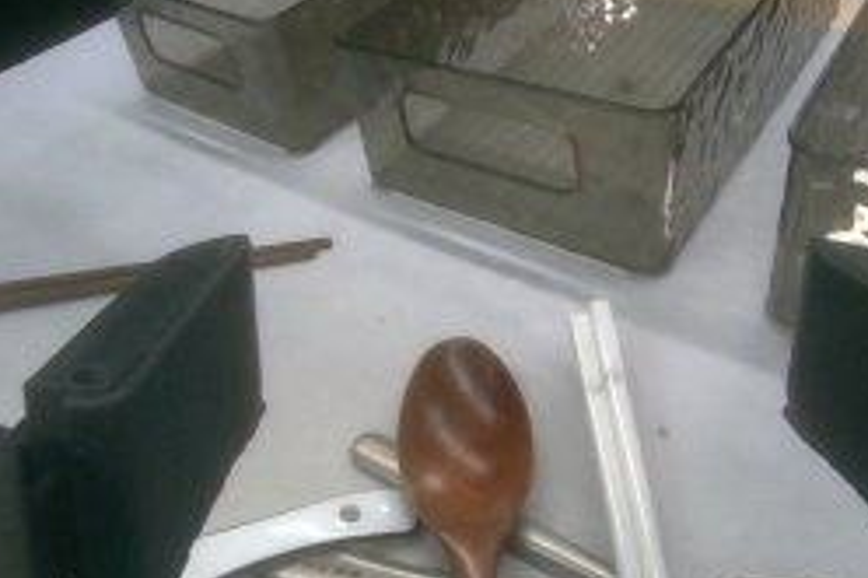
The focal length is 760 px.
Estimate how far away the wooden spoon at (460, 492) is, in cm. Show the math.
Physical size ≈ 3.4 cm
Opposite edges: (407, 492), (526, 492)
Apparent size = 526 − 407 = 119 px
Distance = focal length × physical size ÷ apparent size = 760 × 3.4 ÷ 119 = 21.7 cm
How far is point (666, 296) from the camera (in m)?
0.29
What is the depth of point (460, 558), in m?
0.20
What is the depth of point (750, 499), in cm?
22.3
